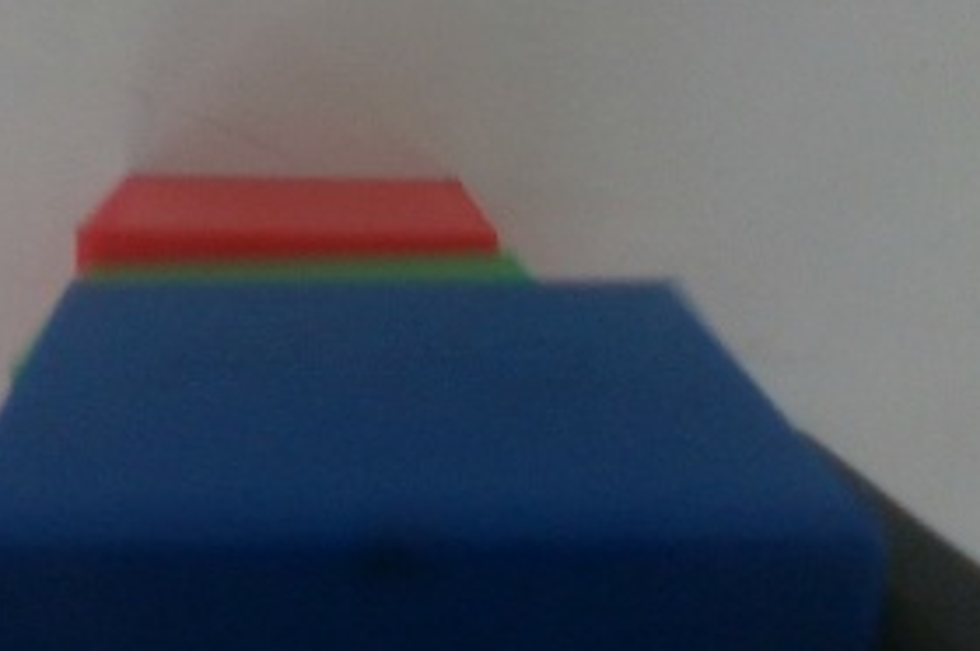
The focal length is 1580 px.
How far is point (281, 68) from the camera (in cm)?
22.8
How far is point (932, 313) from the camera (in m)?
0.234
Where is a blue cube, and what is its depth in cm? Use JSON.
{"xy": [404, 537], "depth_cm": 10.2}
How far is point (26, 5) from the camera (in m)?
0.225
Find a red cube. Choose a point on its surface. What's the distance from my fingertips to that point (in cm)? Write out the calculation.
Where the fingertips would meet: at (416, 557), depth ≈ 11.9 cm
Red cube: at (292, 215), depth ≈ 21.9 cm
Ahead = object depth − fingertip depth = 21.9 − 11.9 = 10.0 cm
Right of the fingertips ≈ -1.4 cm
Down from the fingertips ≈ -2.3 cm
Total distance = √(ahead² + right² + down²) = √(10.0² + (-1.4)² + (-2.3)²) = 10.4 cm
